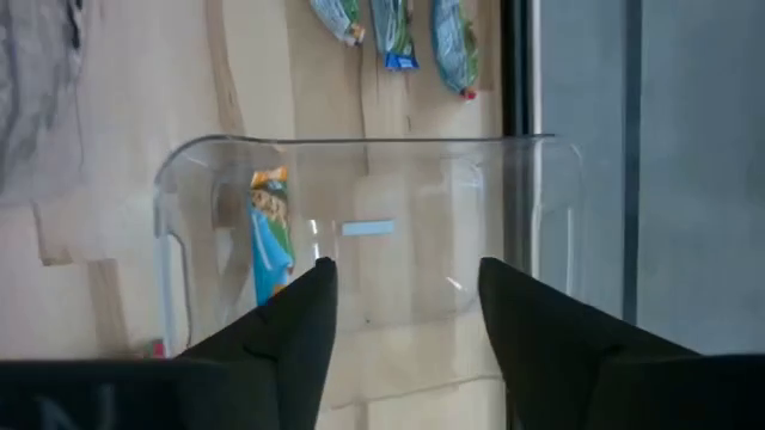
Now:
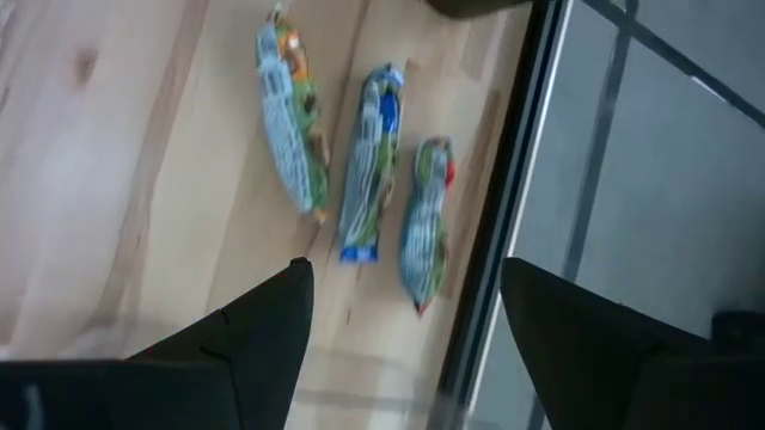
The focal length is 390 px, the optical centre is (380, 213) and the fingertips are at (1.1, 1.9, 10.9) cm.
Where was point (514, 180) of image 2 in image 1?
out of view
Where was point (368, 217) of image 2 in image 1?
[398, 23]
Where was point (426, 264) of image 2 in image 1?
[460, 56]
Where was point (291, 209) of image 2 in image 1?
[334, 41]
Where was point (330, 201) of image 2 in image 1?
[363, 18]
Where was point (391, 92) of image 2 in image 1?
out of view
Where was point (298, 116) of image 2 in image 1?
out of view
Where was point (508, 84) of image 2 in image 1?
out of view
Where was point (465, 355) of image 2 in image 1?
[519, 115]
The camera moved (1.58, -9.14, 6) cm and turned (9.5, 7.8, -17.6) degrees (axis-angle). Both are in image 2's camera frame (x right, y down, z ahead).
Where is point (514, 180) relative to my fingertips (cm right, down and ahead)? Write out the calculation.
Match in image 1: out of view, so can't triangulate
Estimated depth ≈ 30.9 cm
Right of the camera = (x - centre x) × depth / focal length = (514 - 380) × 30.9 / 390 = 10.6 cm
Down from the camera = (y - centre y) × depth / focal length = (180 - 213) × 30.9 / 390 = -2.6 cm
Offset = (right, down, depth) - fingertips = (10.6, -2.6, 30.9) - (1.1, 1.9, 10.9) = (9.5, -4.5, 20.0) cm
Would the fingertips close on that exact spot? no
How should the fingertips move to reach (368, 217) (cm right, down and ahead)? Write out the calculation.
Match in image 1: (398, 23)
Lens distortion: small
With the camera's turn undone = (398, 23) rotated by (-9.5, -7.8, 17.6) degrees = (390, 103)
Parallax in y = 103 - 217 = -114 px
Pixels from centre = 103 - 213 = -110 px
Depth = (focal length × move down - pixels from centre × move ahead) / parallax = (390 × (-9.14) - (-110) × 6) / (-114) = (-3564.6 - (-660)) / (-114) = -2904.6 / (-114) = 25.5 cm
Right of the camera = (x - centre x) × depth / focal length = (368 - 380) × 25.5 / 390 = -0.8 cm
Down from the camera = (y - centre y) × depth / focal length = (217 - 213) × 25.5 / 390 = 0.3 cm
Offset = (right, down, depth) - fingertips = (-0.8, 0.3, 25.5) - (1.1, 1.9, 10.9) = (-1.9, -1.6, 14.6) cm
Would the fingertips close on that exact spot? no
